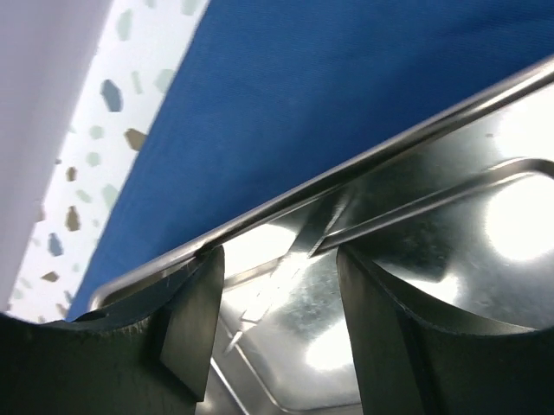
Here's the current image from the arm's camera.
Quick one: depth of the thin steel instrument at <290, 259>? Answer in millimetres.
roughly 156 millimetres
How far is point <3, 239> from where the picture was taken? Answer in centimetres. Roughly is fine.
roughly 24 centimetres
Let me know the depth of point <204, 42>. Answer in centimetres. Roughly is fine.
roughly 14 centimetres
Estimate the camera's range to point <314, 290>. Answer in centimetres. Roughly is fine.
roughly 16 centimetres
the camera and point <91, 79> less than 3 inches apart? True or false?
false
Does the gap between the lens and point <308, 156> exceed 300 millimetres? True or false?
false
